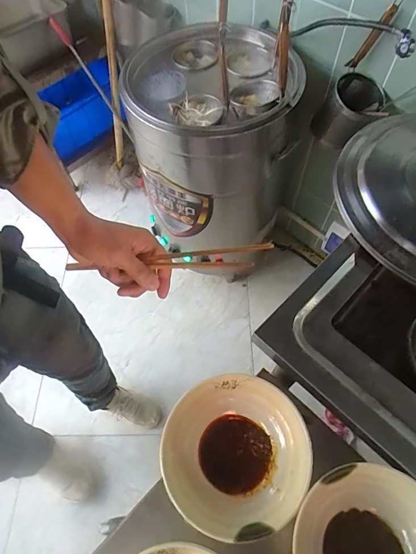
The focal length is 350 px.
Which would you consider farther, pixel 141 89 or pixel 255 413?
pixel 141 89

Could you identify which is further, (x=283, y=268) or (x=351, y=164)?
(x=283, y=268)

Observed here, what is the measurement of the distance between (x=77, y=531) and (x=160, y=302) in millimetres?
790

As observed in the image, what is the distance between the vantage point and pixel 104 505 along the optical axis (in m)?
1.091

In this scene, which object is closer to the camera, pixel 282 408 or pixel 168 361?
pixel 282 408

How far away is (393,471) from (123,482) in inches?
35.91

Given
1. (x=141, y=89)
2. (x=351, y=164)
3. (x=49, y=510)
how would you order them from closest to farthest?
(x=351, y=164), (x=141, y=89), (x=49, y=510)

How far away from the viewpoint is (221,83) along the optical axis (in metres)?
0.896

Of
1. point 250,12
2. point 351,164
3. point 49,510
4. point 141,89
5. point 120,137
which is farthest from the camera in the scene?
point 120,137

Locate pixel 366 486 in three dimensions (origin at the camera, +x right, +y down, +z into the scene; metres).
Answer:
(0.224, 0.297, 0.499)

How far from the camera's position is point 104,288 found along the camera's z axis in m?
1.526

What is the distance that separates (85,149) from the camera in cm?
173.5

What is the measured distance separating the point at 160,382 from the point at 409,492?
91.7cm

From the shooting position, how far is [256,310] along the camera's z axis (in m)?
1.392

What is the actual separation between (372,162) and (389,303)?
33.4cm

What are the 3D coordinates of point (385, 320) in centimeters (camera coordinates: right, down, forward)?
(42.0, 10.3, 83.8)

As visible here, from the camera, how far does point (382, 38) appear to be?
2.109ft

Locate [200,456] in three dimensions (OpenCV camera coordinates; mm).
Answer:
(-12, 273, 538)

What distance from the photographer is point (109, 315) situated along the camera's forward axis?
4.789ft

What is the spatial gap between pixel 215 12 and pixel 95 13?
2.655 feet

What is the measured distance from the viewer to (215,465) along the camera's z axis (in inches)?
21.23

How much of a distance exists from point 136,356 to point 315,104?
1.044m

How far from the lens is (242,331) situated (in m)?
1.365
